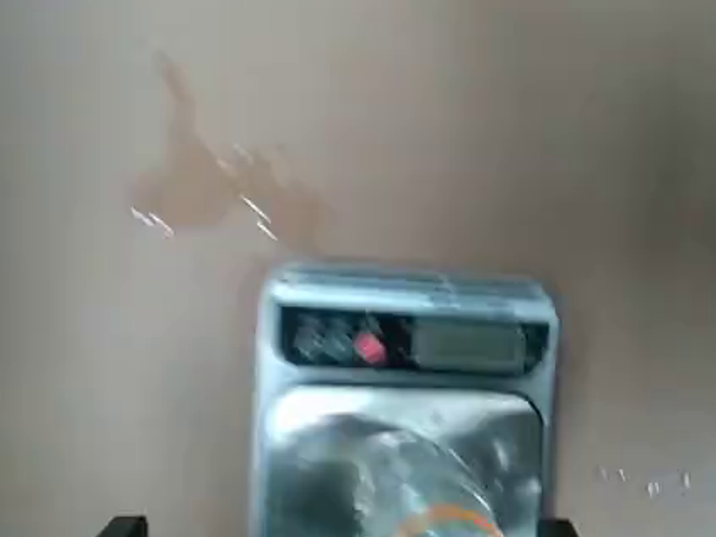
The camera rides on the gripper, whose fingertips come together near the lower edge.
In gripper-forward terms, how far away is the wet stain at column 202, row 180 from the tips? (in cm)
20.7cm.
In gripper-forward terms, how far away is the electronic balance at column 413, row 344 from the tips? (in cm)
18.4cm.
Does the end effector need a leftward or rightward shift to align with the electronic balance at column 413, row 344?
Right.
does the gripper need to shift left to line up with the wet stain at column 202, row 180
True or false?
True.
